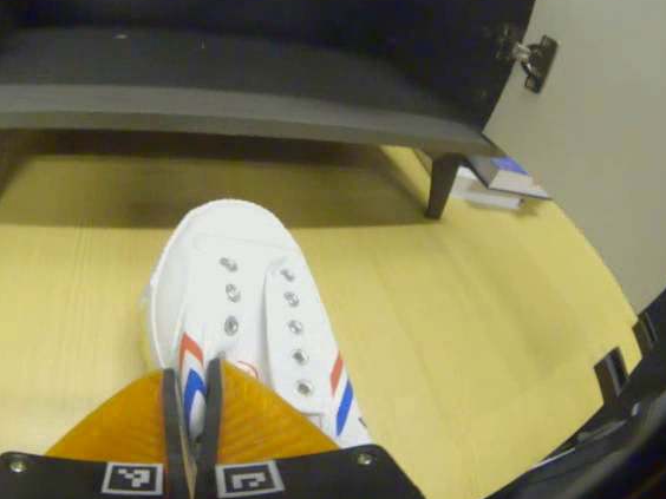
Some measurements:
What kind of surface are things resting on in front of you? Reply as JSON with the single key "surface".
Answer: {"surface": "light yellowish wood"}
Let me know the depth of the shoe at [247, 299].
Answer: approx. 0.16 m
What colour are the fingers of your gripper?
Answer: Orange, with dark edges
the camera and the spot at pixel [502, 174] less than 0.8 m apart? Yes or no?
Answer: yes
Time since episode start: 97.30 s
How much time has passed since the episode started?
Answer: 97.30 s
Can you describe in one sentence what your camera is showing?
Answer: My orange gripper fingers are at a white shoe with red and blue stripes, which sits on a light wood surface in front of a dark cabinet or shelf with an open door.
